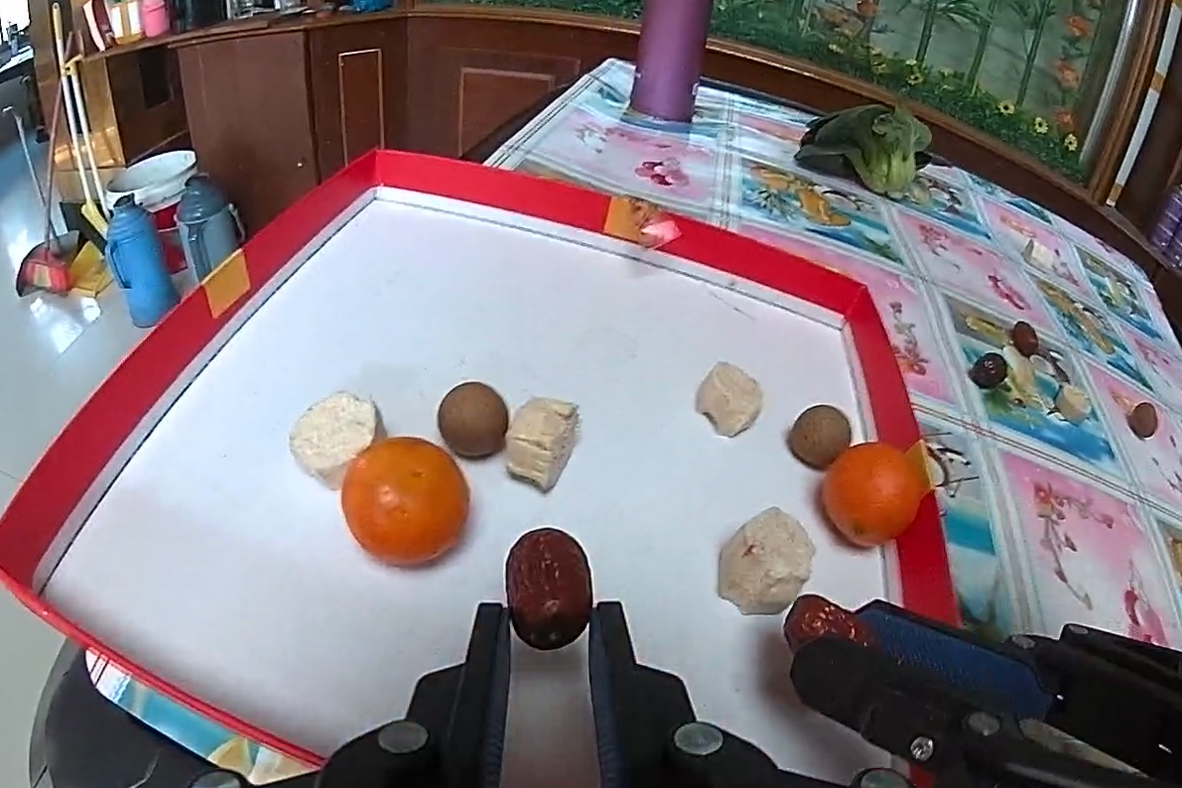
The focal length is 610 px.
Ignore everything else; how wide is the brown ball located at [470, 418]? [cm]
Approximately 2.1 centimetres

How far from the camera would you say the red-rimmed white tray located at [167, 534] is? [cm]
Approximately 15.4 centimetres

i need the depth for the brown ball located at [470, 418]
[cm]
Approximately 17.2 centimetres

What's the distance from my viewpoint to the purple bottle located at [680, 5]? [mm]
Approximately 411 millimetres

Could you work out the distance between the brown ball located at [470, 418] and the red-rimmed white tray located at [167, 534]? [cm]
Approximately 9.7 centimetres

